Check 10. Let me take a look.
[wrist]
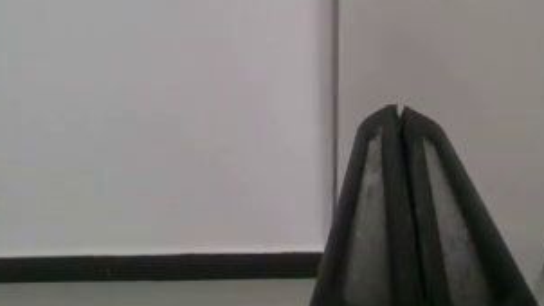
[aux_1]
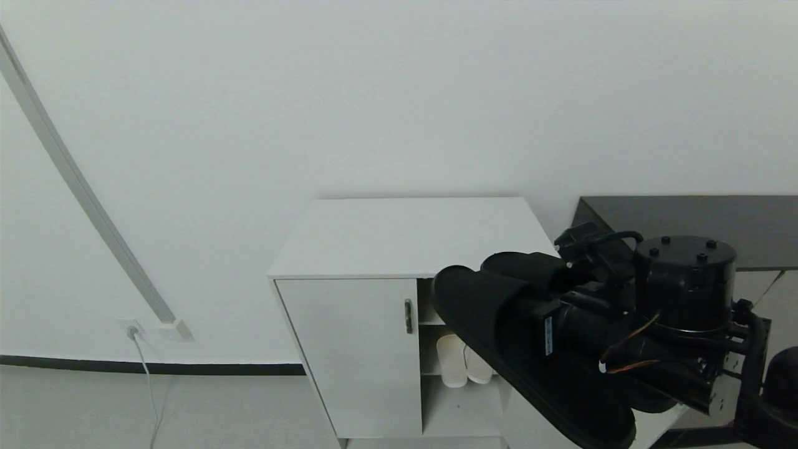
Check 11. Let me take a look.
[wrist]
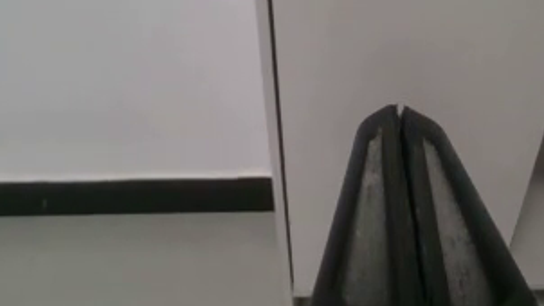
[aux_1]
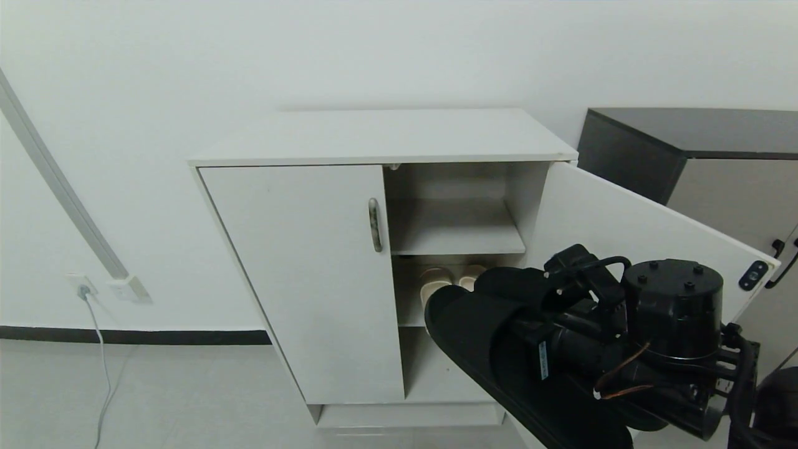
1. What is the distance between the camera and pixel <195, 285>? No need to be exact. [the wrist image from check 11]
800 mm
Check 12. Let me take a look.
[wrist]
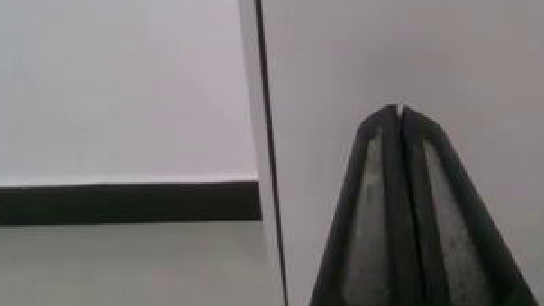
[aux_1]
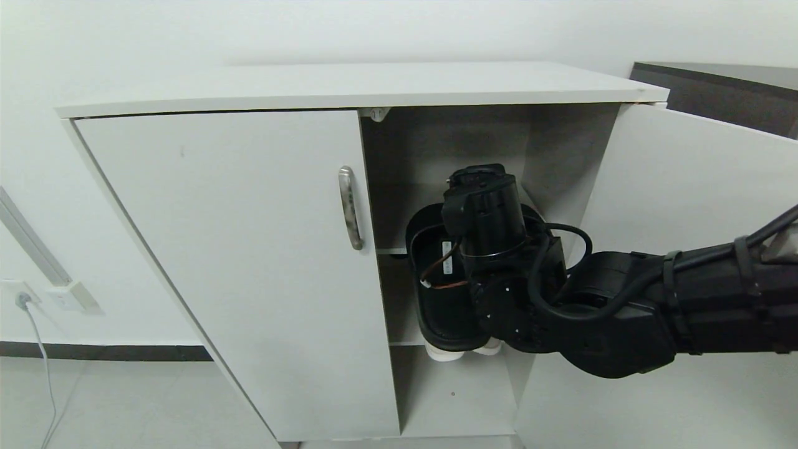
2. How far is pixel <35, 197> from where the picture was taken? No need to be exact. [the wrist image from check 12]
733 mm
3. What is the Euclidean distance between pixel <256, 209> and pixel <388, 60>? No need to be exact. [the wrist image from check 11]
490 mm
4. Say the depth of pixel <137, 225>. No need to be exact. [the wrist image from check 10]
943 mm
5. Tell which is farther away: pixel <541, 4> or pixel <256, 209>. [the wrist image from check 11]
Pixel <256, 209>
